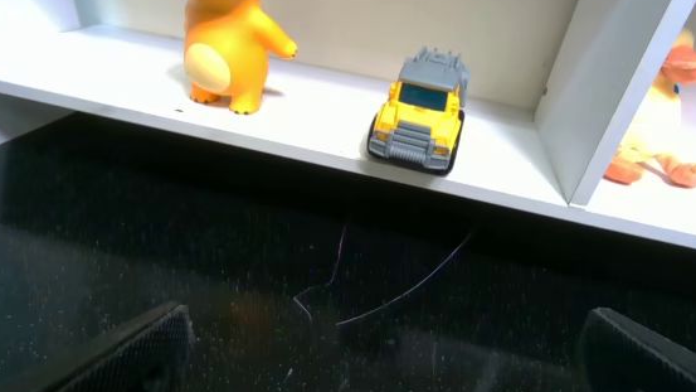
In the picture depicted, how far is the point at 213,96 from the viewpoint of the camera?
1.142ft

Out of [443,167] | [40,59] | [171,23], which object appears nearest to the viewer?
[443,167]

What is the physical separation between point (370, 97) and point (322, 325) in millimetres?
226

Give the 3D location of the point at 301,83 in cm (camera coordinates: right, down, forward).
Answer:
(-4.6, -11.2, 41.5)

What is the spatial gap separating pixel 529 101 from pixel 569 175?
0.573 ft

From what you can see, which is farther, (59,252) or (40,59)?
(40,59)

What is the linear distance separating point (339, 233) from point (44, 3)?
39.9 centimetres

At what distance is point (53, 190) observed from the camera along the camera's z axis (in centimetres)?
38.6

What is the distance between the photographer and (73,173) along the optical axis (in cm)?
41.0

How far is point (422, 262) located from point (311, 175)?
0.168 meters

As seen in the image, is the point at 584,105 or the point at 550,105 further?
the point at 550,105

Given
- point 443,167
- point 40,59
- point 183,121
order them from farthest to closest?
point 40,59 → point 183,121 → point 443,167

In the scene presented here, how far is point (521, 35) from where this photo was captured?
0.402 m

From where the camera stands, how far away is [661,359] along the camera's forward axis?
6.8 cm

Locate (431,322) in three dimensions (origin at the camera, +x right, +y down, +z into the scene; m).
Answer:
(0.063, 0.096, 0.305)

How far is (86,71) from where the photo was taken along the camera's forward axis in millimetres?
382

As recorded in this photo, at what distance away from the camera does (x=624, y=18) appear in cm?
25.7

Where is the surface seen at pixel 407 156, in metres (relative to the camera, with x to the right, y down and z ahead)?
(0.038, -0.025, 0.263)

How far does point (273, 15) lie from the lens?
45.4 cm

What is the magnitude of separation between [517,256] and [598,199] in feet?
0.368

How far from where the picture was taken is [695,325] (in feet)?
1.096

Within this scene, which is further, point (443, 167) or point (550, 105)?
point (550, 105)

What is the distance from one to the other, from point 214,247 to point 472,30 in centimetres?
32.4
